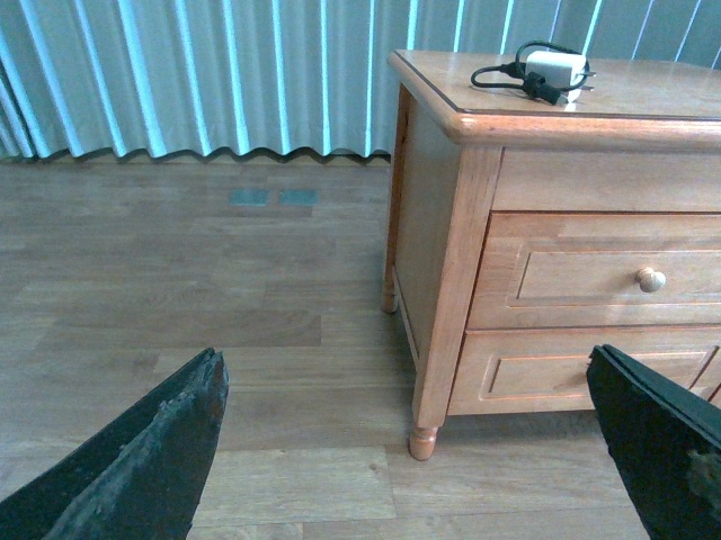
distance from camera to the drawer at (554, 269)? -> It's 0.475 m away.
Gripper needs to go left or right to reach the drawer at (554, 269)? -> I'm going with right.
